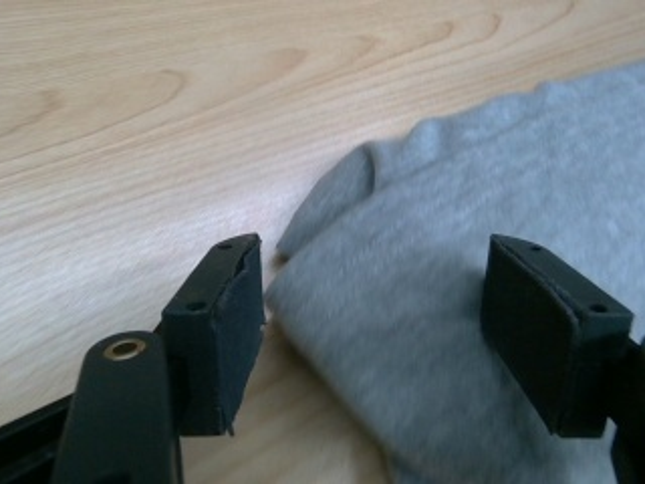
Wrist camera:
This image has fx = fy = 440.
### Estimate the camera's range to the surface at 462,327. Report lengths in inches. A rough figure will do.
4 in

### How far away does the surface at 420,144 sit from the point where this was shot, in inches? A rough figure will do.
5 in

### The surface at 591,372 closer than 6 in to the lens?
Yes

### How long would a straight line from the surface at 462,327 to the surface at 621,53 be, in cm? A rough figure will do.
24 cm

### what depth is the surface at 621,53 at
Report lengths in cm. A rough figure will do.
25 cm

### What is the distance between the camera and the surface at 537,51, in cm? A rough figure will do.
22 cm

